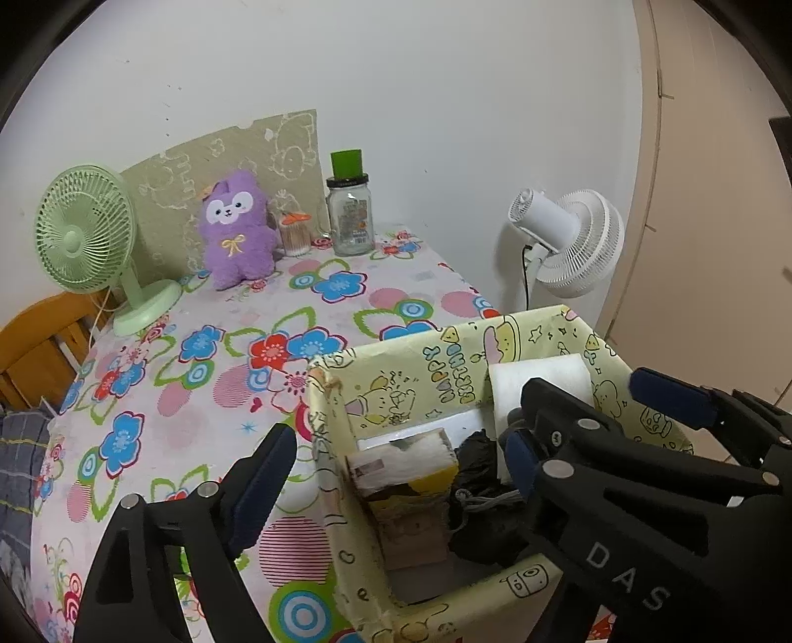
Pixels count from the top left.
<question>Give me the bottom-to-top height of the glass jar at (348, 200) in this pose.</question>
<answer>approx. 13 cm</answer>
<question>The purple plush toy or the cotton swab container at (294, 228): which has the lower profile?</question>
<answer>the cotton swab container</answer>
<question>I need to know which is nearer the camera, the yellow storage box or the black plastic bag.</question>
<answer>the black plastic bag</answer>
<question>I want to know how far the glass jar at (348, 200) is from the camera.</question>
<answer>approx. 46 cm</answer>
